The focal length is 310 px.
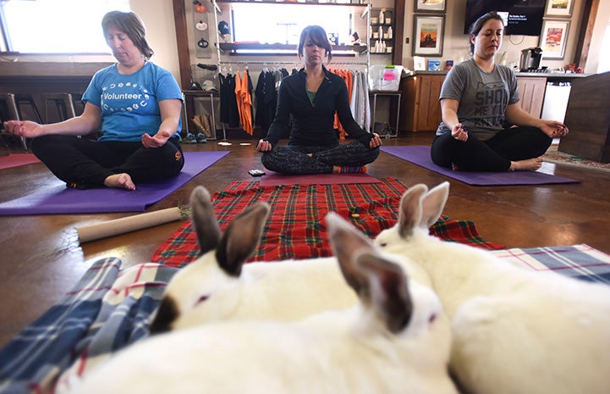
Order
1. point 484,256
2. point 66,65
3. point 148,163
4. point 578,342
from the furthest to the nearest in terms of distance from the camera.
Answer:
point 66,65
point 148,163
point 484,256
point 578,342

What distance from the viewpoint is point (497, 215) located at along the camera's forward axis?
4.29 ft

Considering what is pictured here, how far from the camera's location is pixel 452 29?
526 centimetres

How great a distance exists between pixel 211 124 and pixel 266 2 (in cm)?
201

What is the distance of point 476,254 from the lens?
0.57m

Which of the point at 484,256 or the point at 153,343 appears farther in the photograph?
the point at 484,256

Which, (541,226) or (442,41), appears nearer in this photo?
(541,226)

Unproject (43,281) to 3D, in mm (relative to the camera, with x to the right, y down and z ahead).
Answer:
(-716, 232, 854)

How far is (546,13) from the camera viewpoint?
5.26 m

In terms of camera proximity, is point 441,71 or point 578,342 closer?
point 578,342

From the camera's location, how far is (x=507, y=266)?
0.53 meters

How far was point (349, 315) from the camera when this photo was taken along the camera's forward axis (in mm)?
399

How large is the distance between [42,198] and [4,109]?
469 cm

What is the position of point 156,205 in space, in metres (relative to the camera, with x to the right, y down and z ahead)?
(-0.71, 0.04, 1.49)

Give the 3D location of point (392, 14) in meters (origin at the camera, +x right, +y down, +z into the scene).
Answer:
(1.43, -2.99, 5.13)

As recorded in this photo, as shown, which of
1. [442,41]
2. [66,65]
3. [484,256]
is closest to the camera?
[484,256]

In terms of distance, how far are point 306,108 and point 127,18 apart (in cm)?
118

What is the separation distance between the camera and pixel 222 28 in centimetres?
491

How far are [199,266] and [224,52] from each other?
5.41m

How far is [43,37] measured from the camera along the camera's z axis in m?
5.01

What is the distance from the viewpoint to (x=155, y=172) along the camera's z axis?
1.88m

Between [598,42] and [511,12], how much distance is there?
6.15 feet

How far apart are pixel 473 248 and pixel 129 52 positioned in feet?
6.56
